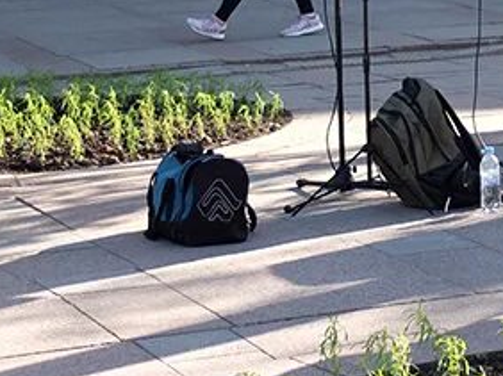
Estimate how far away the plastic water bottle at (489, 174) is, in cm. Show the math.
Opposite edges: (489, 145), (491, 211)
Actual span ≈ 22.9 cm
Apparent span = √((491 - 489)² + (211 - 145)²) = 66 px
Focal length ≈ 2100 px
Distance = focal length · actual span / apparent span = 2100 · 22.9 / 66 = 728.6 cm
